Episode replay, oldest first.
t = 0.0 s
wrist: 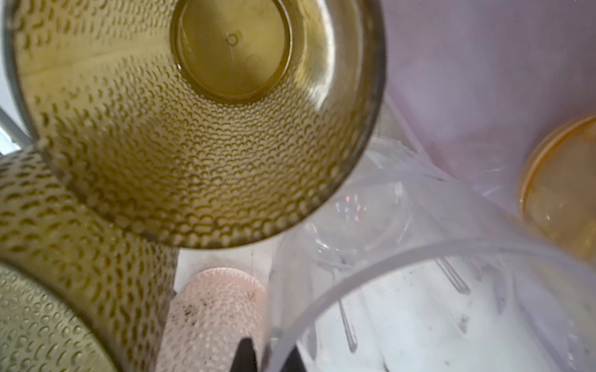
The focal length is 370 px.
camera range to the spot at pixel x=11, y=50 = 6.2 cm
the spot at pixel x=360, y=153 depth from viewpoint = 7.5 cm
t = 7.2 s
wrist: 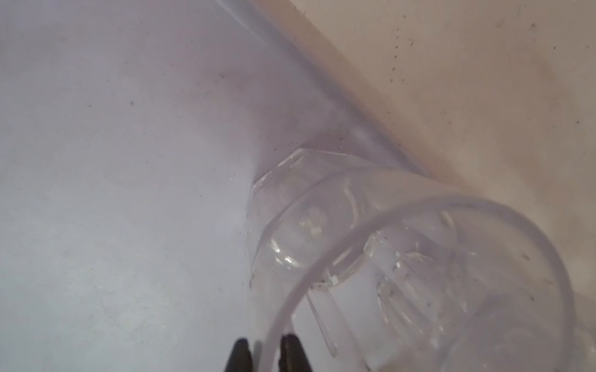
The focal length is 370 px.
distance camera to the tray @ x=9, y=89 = 12.7 cm
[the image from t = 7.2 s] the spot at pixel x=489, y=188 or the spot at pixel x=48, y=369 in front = the spot at pixel x=48, y=369
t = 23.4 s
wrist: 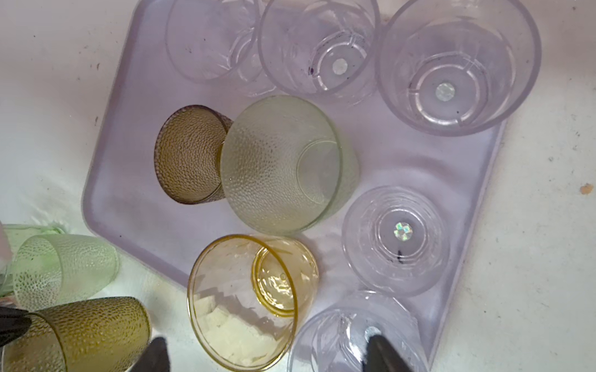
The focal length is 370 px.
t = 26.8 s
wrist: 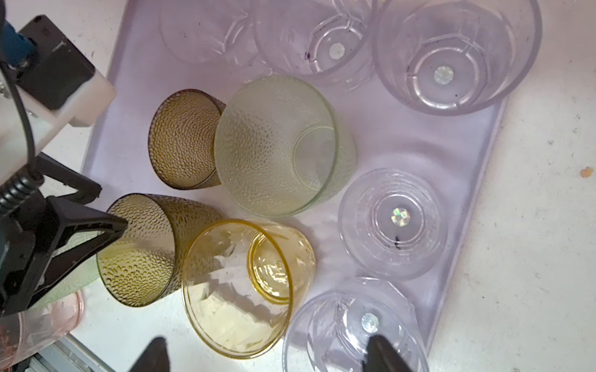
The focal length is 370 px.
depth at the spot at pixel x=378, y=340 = 9.5 cm
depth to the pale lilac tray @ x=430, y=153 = 29.5 cm
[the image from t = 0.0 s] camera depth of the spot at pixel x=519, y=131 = 15.8 cm
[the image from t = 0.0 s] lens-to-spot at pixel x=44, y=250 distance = 6.7 cm
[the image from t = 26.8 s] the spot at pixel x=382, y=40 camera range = 22.8 cm
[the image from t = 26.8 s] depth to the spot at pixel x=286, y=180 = 21.4 cm
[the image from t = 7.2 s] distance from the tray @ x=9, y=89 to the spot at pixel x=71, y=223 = 5.4 cm
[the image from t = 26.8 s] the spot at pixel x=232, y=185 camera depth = 22.4 cm
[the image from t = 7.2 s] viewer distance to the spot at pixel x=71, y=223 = 14.8 cm
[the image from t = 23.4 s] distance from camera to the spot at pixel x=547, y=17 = 27.8 cm
